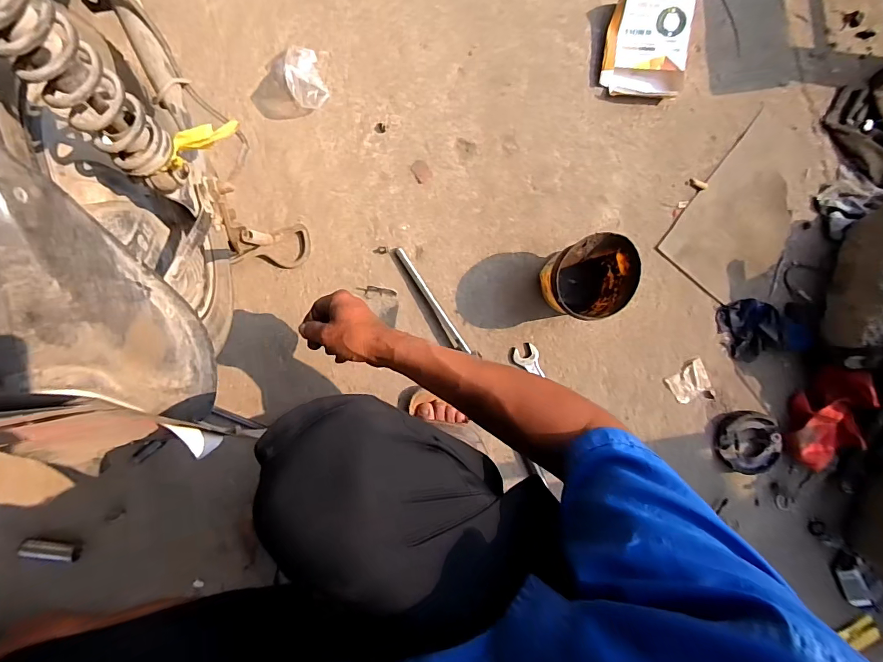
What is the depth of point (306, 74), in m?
0.618
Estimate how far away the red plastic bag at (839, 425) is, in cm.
70.5
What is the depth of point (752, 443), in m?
0.713
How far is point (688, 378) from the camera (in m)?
0.725
